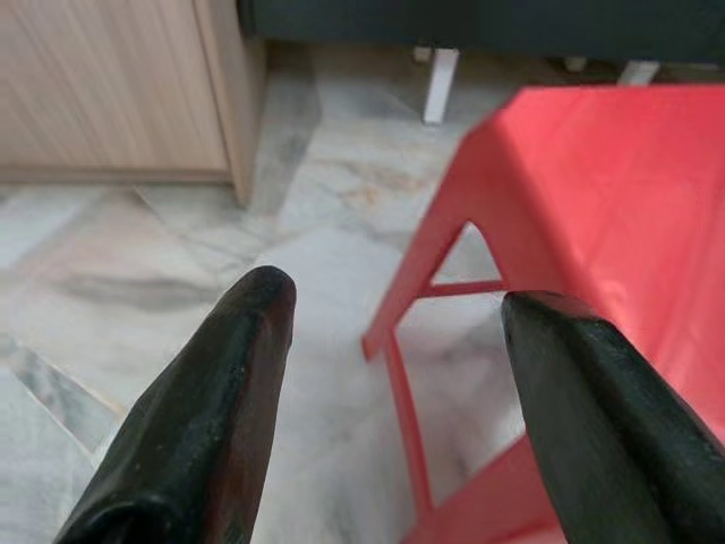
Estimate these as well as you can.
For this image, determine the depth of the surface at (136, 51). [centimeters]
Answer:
57.0 cm
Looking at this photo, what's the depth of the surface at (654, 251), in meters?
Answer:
0.245 m
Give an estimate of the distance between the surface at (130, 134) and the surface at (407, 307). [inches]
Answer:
19.3 in
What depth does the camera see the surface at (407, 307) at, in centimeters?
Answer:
51.5 cm
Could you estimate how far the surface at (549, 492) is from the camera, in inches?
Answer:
3.1 in
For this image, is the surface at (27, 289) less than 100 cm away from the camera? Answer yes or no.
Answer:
yes
